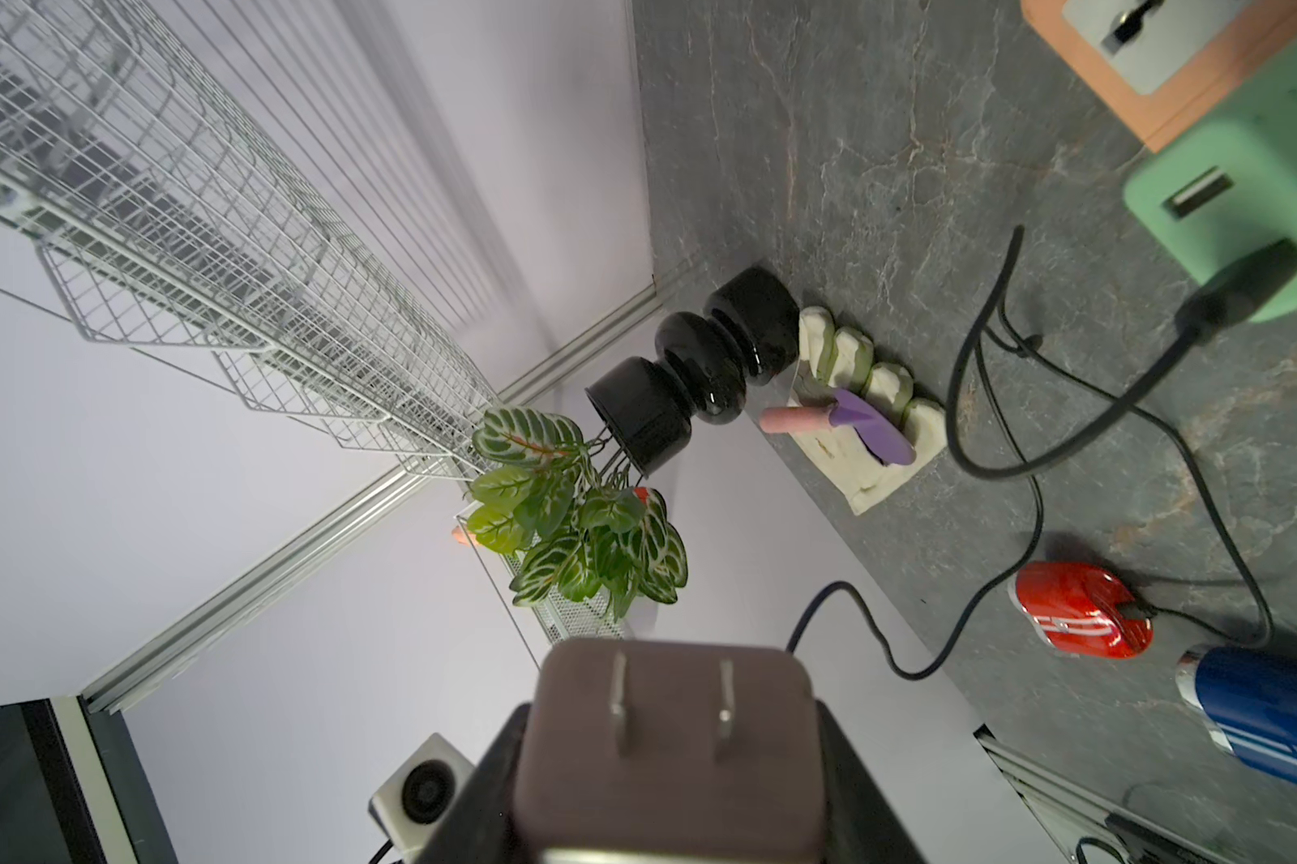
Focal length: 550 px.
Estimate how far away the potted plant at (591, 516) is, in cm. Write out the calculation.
Physical size ≈ 15.0 cm
Opposite edges: (475, 499), (675, 529)
Size in the image = √((675 - 475)² + (529 - 499)²) = 202 px
Distance = focal length × physical size / size in the image = 550 × 15.0 / 202 = 40.8 cm
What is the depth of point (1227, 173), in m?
0.11
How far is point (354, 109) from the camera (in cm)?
39.8
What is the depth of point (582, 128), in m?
0.53
